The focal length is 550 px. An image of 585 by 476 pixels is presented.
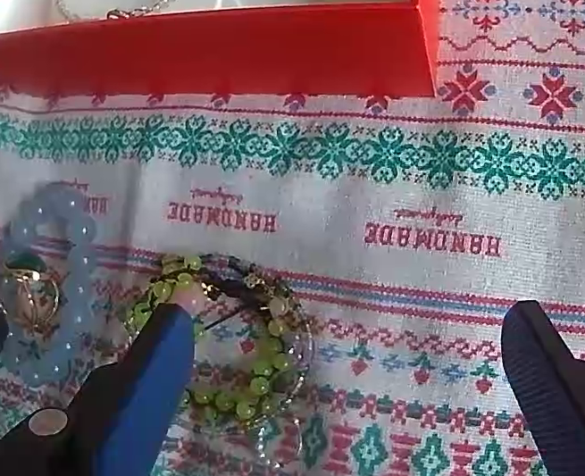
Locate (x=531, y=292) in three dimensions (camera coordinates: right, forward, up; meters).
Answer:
(0.070, 0.150, -0.017)

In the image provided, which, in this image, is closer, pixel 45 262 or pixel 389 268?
pixel 389 268

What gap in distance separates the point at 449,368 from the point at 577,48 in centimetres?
10.9

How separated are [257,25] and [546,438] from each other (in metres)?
0.118

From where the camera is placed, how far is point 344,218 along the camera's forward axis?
0.171m

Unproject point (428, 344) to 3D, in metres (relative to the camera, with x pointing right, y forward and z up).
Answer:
(0.040, 0.159, -0.032)

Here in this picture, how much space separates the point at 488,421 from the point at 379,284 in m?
0.054

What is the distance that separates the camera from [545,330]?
0.095 m

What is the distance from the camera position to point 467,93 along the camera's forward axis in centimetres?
16.4

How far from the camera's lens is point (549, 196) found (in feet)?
0.501

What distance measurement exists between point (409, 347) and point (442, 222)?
3.9cm

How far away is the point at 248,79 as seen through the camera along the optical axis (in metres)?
0.176

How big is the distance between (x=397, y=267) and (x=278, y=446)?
6.8cm

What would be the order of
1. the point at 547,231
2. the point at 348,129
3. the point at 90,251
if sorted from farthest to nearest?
the point at 90,251 → the point at 348,129 → the point at 547,231

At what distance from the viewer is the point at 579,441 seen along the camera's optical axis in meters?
0.072

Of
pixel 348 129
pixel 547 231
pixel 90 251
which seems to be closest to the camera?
pixel 547 231

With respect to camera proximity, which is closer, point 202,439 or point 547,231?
point 547,231

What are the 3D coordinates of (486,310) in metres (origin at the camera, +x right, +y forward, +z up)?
(0.056, 0.153, -0.022)

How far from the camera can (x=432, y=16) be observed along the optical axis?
14.4 centimetres

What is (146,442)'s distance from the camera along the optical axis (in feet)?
0.294

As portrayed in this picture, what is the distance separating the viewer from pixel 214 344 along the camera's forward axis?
0.181m

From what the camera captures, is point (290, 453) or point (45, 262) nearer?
point (290, 453)

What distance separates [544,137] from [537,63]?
25 millimetres
